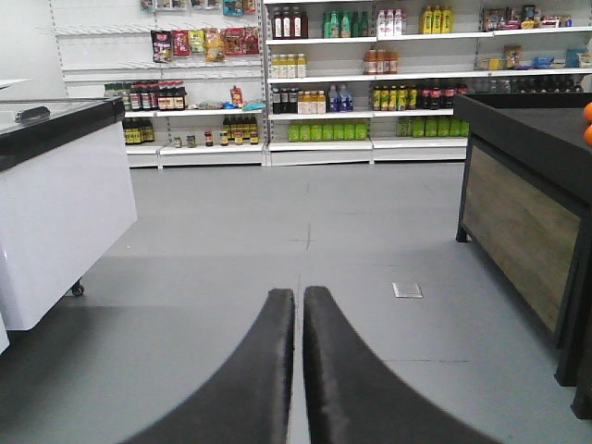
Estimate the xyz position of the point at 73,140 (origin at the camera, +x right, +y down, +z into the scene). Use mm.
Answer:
(-684, -211, 1440)

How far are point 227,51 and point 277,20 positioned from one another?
56.5cm

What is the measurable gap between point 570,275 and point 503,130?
1.828ft

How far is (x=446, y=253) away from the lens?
2269 mm

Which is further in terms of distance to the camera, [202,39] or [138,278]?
[202,39]

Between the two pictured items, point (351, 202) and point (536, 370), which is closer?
point (536, 370)

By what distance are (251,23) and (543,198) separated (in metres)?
3.127

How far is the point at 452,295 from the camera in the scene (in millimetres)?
1912

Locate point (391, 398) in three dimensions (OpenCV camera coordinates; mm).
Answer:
(15, 29, 70)

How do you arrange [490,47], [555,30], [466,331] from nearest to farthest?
[466,331]
[555,30]
[490,47]

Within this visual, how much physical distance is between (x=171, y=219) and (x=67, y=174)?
1431mm

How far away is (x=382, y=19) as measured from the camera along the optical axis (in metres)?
3.668

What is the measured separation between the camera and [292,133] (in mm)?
4027

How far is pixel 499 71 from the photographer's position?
12.318 ft

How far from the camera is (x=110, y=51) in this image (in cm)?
405.9

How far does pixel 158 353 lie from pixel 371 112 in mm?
2842

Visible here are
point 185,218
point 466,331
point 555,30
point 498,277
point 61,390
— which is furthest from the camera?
point 555,30

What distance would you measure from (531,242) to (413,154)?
7.767 feet

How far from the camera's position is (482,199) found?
203.7 cm

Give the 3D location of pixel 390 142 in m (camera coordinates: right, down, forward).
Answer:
(0.840, -0.557, 3.933)

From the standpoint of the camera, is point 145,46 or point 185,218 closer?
point 185,218

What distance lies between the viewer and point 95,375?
152.3cm

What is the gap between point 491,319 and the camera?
1.739 meters
